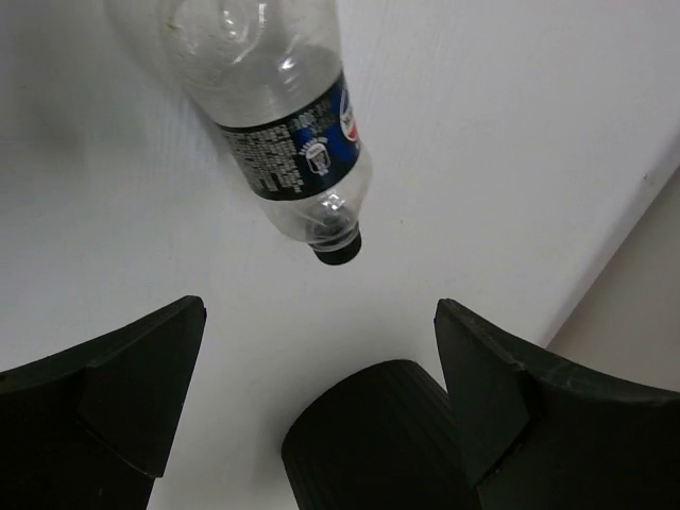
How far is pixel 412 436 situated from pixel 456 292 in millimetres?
139

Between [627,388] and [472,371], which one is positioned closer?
[627,388]

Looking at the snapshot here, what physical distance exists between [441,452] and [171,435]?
0.915ft

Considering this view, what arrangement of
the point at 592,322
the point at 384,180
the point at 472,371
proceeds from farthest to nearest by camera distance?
the point at 592,322 > the point at 384,180 > the point at 472,371

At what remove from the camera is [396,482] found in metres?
0.325

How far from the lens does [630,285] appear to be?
0.549 m

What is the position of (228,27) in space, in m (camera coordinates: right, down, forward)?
(-0.032, -0.073, 0.129)

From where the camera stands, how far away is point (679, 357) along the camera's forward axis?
512mm

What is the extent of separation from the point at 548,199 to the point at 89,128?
0.370m

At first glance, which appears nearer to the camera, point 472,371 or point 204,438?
point 472,371

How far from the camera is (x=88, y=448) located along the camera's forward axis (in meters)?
0.082

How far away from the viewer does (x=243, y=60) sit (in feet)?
0.443

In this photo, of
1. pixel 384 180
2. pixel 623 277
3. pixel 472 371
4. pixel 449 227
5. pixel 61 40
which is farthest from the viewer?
pixel 623 277

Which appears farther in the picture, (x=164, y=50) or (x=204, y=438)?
(x=204, y=438)

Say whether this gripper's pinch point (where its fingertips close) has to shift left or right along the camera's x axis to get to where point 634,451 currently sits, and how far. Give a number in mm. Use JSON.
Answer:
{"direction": "right", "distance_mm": 44}

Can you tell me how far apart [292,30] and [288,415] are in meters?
0.338

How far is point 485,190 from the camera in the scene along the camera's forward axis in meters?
0.332

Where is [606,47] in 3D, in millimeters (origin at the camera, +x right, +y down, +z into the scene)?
(199, -154, 300)

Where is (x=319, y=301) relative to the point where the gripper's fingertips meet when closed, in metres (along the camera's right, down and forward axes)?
(-0.004, 0.015, 0.163)

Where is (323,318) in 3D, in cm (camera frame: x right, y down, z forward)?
(-0.7, 4.6, 32.7)

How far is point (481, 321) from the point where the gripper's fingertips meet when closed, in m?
0.058

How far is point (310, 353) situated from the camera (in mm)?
346

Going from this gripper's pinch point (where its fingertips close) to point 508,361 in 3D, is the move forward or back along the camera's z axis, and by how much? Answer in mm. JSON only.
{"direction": "back", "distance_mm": 63}

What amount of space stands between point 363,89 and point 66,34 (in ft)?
0.452

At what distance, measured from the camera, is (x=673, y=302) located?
20.11 inches

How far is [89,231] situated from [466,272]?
12.24 inches

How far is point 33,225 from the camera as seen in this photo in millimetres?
187
